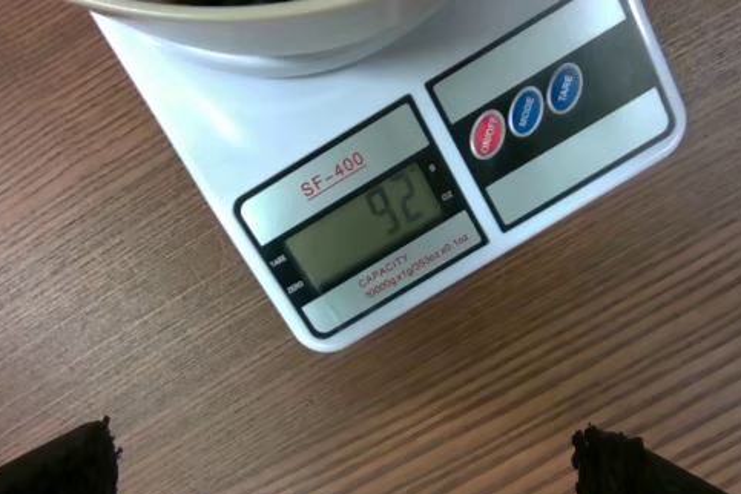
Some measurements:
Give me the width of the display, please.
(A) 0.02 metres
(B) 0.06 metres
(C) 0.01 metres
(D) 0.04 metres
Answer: (A)
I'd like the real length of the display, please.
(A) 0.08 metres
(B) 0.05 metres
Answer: (B)
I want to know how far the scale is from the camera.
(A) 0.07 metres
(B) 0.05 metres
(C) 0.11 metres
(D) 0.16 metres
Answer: (D)
